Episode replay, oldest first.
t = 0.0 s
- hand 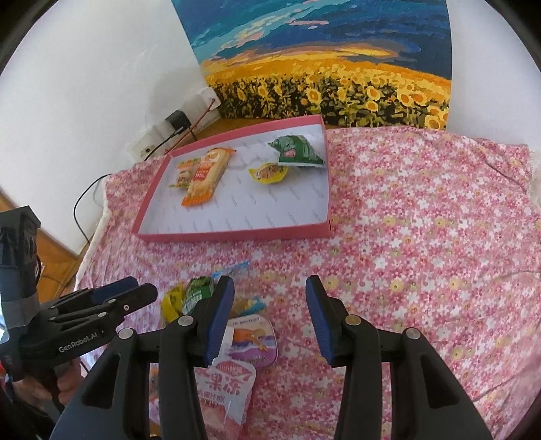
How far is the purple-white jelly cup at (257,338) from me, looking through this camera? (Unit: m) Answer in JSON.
{"estimate_m": 0.153}

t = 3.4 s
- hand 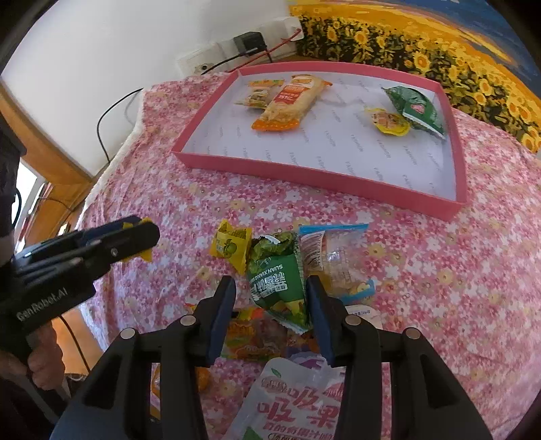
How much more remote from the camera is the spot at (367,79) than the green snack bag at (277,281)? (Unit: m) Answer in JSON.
{"estimate_m": 0.082}

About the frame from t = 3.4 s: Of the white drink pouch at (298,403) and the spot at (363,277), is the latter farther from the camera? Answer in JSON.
{"estimate": true}

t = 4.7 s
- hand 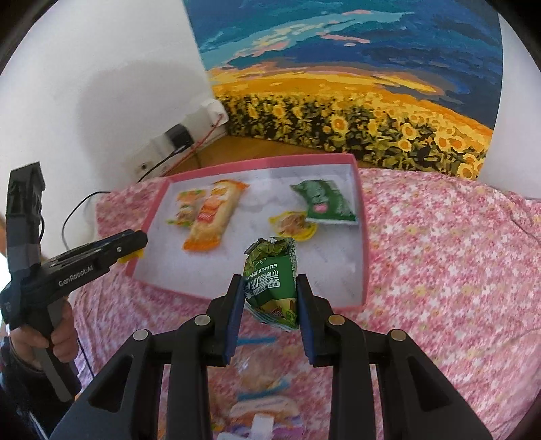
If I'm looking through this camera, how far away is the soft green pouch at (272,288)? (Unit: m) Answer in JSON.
{"estimate_m": 0.105}

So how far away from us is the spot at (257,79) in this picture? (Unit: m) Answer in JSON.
{"estimate_m": 0.288}

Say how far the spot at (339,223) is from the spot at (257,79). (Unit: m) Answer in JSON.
{"estimate_m": 0.274}

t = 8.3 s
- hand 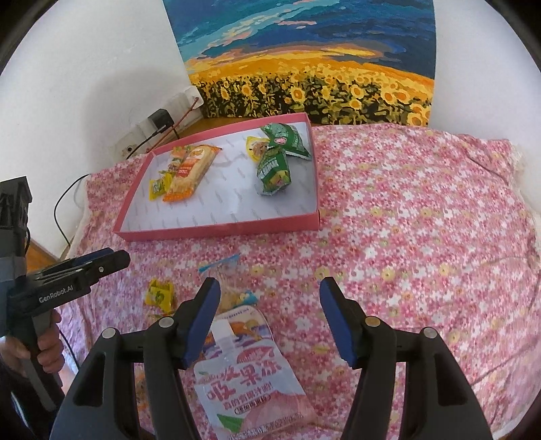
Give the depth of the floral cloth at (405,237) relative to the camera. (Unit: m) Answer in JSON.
{"estimate_m": 0.174}

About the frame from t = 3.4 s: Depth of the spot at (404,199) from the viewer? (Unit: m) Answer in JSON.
{"estimate_m": 0.128}

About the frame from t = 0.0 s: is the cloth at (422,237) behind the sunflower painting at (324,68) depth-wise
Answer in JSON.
{"estimate": false}

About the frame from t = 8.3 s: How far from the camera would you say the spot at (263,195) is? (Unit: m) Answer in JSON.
{"estimate_m": 0.239}

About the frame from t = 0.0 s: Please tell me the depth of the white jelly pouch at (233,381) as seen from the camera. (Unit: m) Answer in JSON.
{"estimate_m": 0.120}

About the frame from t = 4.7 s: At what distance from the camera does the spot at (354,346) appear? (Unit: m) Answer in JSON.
{"estimate_m": 0.060}

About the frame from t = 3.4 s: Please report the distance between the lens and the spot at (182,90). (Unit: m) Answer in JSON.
{"estimate_m": 0.259}

